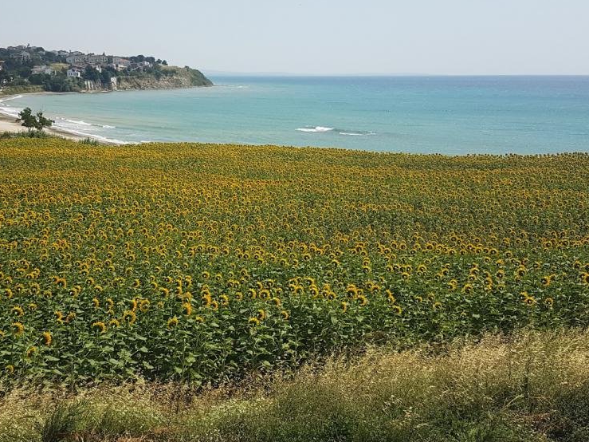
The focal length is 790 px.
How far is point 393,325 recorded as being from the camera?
30.2 ft

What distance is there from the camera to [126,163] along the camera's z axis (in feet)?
92.3

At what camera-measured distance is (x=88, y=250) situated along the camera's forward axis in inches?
514

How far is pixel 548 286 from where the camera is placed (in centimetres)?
1064

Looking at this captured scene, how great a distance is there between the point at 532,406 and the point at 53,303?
5.69 meters

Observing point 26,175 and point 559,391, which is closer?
point 559,391

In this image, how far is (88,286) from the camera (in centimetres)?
1009

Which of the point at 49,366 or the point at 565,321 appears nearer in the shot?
the point at 49,366

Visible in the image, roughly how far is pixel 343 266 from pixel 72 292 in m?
4.26

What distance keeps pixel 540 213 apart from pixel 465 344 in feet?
35.6

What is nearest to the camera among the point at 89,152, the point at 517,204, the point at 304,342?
the point at 304,342

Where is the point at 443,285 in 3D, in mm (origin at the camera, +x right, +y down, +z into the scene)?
(1975, 857, 10673)

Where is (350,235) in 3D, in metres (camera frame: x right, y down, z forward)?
(1.09, 0.29, 15.75)

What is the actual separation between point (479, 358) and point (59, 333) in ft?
14.1

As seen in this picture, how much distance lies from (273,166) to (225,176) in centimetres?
291

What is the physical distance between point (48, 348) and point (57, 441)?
2982 millimetres

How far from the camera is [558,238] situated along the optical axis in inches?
620

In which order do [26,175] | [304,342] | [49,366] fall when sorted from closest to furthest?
[49,366] → [304,342] → [26,175]

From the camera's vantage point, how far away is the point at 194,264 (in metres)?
11.9

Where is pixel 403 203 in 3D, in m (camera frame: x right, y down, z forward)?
(2.70, -0.42, 19.89)

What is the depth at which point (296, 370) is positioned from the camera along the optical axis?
8.20 meters

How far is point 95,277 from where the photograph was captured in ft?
35.7

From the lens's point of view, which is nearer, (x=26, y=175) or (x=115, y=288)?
(x=115, y=288)
